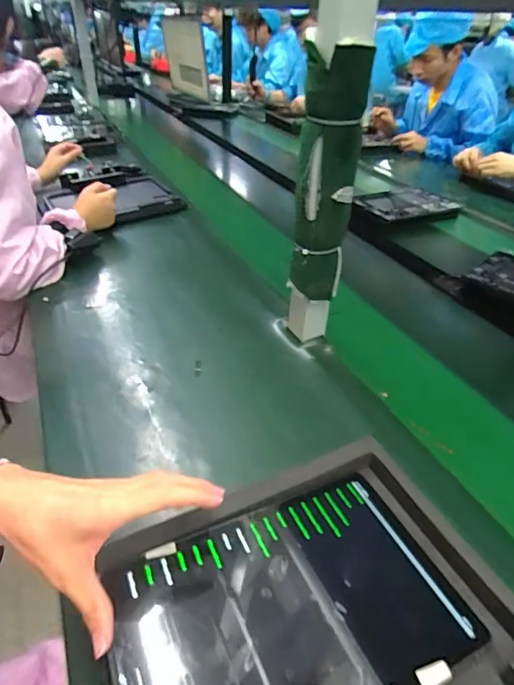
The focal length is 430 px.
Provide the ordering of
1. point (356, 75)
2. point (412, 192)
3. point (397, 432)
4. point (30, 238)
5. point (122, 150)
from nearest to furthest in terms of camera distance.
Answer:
point (356, 75) < point (397, 432) < point (30, 238) < point (412, 192) < point (122, 150)

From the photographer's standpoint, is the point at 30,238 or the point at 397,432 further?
the point at 30,238

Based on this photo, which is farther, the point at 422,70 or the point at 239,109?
the point at 239,109

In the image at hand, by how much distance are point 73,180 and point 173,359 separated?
26.78 inches

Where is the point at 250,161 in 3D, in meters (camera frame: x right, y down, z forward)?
(-0.022, -0.589, 1.396)

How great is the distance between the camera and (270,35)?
7.368 ft

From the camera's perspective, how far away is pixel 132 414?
0.525 metres

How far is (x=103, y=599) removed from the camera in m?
0.280

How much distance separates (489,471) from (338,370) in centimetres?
21.3

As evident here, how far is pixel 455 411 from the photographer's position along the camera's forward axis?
0.562 meters

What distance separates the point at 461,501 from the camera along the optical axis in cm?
44.9

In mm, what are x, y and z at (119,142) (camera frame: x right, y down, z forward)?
(-460, -669, 1430)

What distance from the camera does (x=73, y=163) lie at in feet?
3.660

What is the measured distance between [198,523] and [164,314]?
0.396 m

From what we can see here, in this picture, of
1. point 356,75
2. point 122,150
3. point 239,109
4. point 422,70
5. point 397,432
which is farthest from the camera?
point 239,109

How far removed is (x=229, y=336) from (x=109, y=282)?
270 mm

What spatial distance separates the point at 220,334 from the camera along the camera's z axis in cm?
65.8

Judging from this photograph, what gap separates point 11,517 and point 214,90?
9.078ft

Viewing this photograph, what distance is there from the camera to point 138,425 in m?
0.513

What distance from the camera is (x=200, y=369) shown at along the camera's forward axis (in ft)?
1.932

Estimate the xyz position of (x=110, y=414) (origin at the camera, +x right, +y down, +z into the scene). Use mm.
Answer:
(-179, 88, 523)

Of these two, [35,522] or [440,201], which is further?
[440,201]

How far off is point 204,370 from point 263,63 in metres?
2.417
